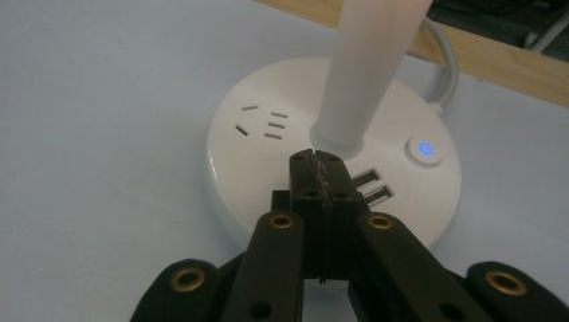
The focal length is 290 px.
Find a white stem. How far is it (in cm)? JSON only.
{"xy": [368, 66], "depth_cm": 8.7}
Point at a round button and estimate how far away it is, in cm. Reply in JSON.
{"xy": [424, 148], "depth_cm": 13.1}
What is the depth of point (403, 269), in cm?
5.6
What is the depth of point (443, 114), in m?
0.190
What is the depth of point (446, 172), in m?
0.127
